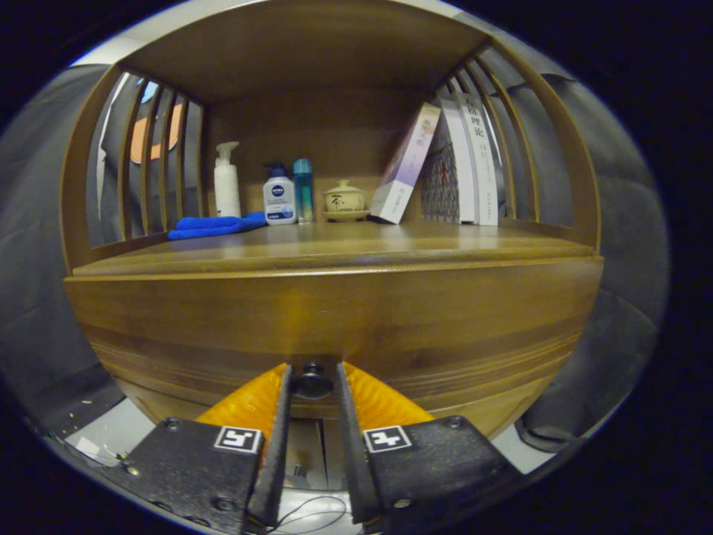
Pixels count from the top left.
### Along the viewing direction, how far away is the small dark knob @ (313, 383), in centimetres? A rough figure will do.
The small dark knob @ (313, 383) sits about 12 cm away.

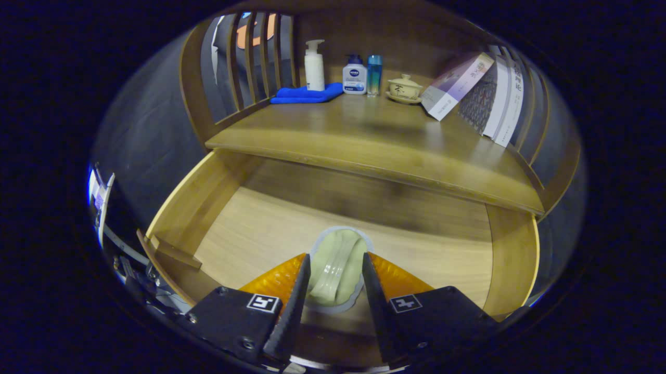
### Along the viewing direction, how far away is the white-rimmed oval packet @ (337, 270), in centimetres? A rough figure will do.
The white-rimmed oval packet @ (337, 270) sits about 15 cm away.

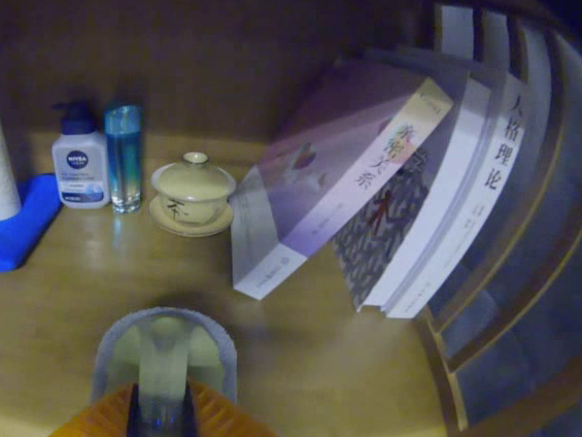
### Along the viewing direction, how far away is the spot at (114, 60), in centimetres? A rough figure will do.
The spot at (114, 60) sits about 27 cm away.

